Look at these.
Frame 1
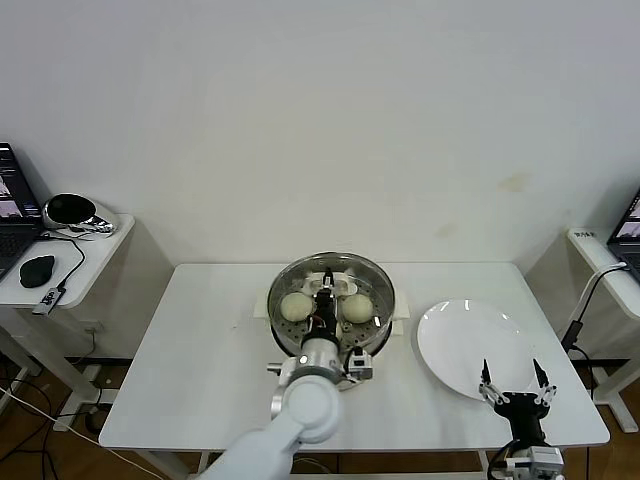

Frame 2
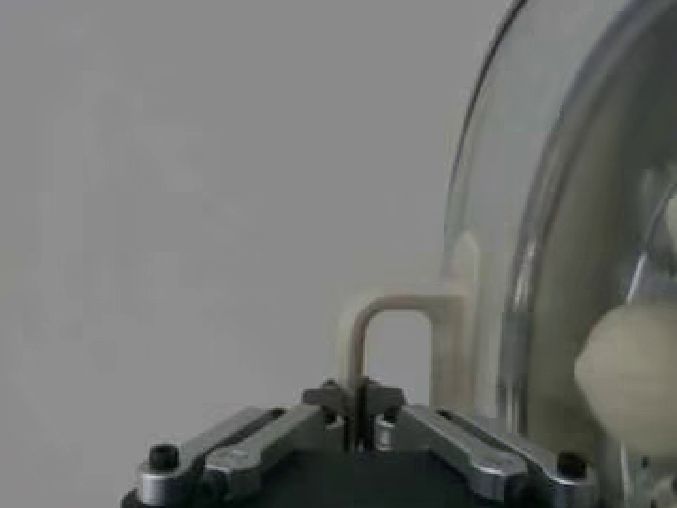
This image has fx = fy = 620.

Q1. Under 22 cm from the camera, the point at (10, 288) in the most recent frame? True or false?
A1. False

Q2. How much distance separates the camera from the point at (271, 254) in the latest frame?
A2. About 55.3 cm

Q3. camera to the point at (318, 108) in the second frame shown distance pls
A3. About 55.2 cm

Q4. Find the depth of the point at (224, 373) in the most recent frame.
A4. About 55.2 cm

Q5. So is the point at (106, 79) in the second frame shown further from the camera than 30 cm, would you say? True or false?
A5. True

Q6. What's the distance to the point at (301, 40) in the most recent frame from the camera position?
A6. About 55.0 cm

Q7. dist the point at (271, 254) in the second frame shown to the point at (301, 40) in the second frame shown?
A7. About 19.4 cm

